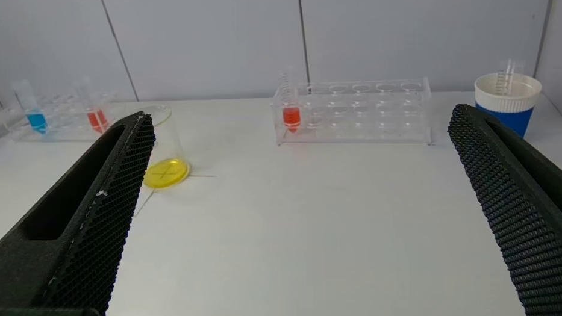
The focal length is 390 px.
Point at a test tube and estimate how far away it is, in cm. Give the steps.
Pixel: (23, 91)
Edge pixels: (19, 81), (42, 133)
Size in pixels = √((42 − 19)² + (133 − 81)²) = 57 px
Physical size ≈ 10.9 cm
Depth = focal length × physical size ÷ size in pixels = 390 × 10.9 ÷ 57 = 74.6 cm
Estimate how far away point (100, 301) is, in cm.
8.7
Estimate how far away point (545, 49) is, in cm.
64.5
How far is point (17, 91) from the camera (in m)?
0.731
